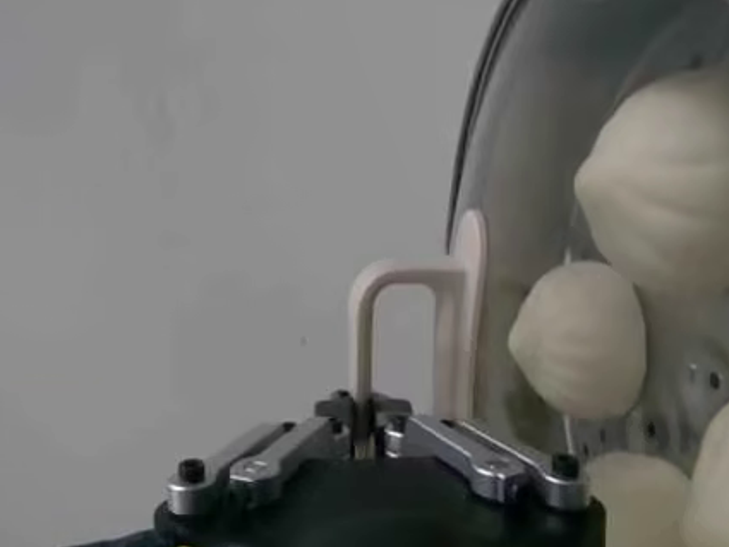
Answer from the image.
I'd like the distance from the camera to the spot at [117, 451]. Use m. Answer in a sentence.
The depth is 0.540 m.
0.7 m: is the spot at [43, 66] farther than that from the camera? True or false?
False
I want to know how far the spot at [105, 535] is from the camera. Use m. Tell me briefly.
Close to 0.548 m.
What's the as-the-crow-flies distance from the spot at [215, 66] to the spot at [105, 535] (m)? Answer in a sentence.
It comes to 0.471 m.
